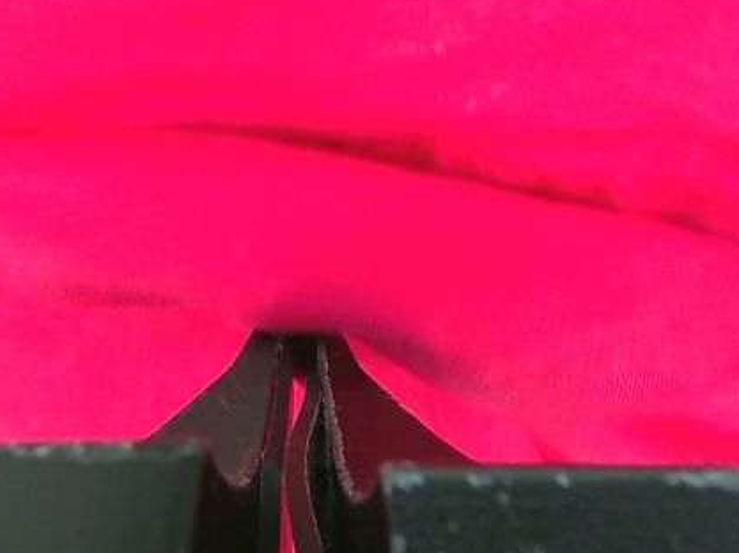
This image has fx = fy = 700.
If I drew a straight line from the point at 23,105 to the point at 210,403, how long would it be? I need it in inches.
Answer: 3.3 inches
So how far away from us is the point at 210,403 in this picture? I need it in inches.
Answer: 3.6 inches
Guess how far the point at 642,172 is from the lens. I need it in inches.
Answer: 5.8 inches
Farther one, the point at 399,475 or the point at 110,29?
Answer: the point at 110,29
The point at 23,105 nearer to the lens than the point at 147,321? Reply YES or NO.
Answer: YES
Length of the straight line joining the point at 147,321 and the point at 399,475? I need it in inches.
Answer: 5.6 inches
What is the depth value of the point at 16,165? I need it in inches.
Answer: 5.4 inches
